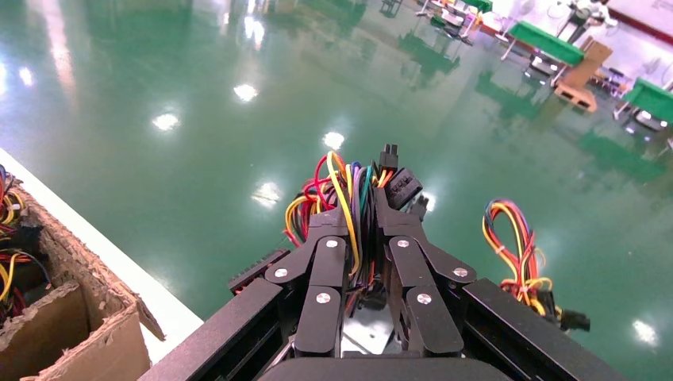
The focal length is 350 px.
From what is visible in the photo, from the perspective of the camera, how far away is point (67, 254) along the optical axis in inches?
12.12

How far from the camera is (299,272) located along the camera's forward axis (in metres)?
0.101

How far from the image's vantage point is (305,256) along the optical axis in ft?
0.357

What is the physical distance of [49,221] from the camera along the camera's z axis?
31.3cm
